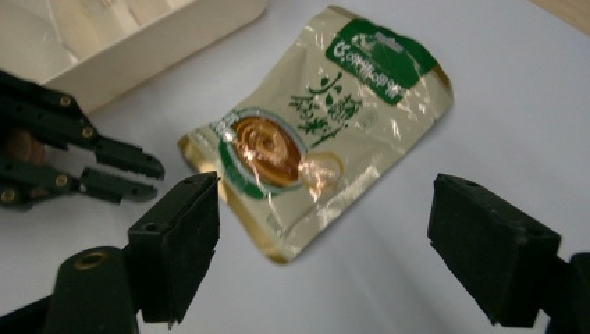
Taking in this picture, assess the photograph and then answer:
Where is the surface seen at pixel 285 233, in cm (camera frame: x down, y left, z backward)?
(4.2, 0.5, -19.1)

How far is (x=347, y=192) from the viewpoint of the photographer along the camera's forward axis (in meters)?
0.199

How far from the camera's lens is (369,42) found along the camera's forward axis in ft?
0.745

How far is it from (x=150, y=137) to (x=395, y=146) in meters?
0.193

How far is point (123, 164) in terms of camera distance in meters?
0.182

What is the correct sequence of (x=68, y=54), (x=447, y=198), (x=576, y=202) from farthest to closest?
(x=68, y=54), (x=576, y=202), (x=447, y=198)

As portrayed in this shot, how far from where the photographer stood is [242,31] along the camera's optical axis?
276 millimetres

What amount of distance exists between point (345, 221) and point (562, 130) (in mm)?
154

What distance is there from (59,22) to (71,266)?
27.2 cm

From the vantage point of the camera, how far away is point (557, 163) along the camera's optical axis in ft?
0.619

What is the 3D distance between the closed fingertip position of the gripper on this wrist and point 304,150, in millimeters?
94

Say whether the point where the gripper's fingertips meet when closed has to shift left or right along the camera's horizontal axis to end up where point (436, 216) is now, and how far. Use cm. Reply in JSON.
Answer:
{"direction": "right", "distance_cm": 3.6}

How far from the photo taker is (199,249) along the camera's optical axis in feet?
0.261

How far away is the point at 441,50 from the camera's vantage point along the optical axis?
23.4 centimetres

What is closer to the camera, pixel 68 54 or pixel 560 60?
pixel 560 60

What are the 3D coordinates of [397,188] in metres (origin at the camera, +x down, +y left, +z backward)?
(0.014, -0.068, -0.200)

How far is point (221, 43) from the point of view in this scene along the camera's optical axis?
0.901 feet

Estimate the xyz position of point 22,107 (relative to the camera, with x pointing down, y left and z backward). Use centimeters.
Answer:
(-3.3, 15.3, -16.9)

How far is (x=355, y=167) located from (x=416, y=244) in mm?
61

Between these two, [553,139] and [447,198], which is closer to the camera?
[447,198]

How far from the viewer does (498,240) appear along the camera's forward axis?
0.069 metres

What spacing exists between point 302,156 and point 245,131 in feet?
0.144

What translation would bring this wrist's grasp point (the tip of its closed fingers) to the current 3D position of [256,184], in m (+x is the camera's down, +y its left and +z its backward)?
(0.005, 0.034, -0.088)

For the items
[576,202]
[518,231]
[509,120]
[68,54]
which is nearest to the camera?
[518,231]

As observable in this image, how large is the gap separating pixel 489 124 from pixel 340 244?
0.131m

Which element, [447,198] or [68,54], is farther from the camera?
[68,54]

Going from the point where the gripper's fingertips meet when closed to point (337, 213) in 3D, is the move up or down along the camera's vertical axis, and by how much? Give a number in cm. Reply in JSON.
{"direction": "down", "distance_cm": 2.4}
